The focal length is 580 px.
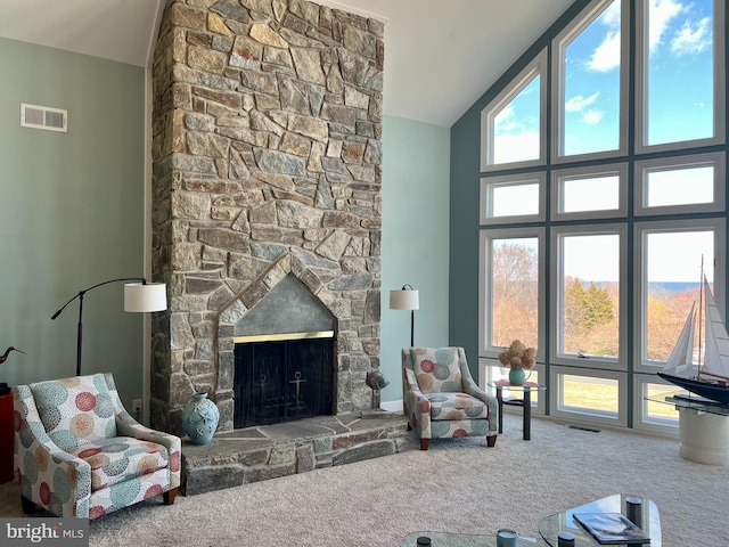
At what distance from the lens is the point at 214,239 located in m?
4.94

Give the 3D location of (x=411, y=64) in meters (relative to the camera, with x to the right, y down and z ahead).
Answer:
(0.53, -2.36, 6.55)

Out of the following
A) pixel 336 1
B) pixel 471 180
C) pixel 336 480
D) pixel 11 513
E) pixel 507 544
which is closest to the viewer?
pixel 507 544

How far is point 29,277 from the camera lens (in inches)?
191

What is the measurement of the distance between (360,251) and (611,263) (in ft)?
9.24

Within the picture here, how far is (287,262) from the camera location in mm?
5305

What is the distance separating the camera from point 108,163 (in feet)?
17.2

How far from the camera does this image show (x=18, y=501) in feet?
13.4

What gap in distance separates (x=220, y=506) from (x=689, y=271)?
5.02m

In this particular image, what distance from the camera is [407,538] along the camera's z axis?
2953 millimetres

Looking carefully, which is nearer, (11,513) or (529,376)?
(11,513)

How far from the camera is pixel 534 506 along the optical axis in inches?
161

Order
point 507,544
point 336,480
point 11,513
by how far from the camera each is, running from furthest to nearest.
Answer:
point 336,480, point 11,513, point 507,544

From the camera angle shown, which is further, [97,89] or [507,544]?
[97,89]

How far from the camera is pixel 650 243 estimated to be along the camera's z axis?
20.3ft

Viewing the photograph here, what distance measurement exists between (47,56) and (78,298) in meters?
2.07

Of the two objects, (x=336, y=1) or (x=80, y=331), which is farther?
(x=336, y=1)

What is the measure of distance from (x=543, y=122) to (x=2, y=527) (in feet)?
20.8

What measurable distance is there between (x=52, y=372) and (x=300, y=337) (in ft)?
6.98

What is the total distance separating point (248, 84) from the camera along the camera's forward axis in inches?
202

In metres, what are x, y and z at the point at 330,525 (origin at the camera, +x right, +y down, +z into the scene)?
(-0.22, 1.62, 3.74)

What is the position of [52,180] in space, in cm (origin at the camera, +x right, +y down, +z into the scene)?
(-267, -80, 498)

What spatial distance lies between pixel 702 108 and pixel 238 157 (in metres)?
4.64
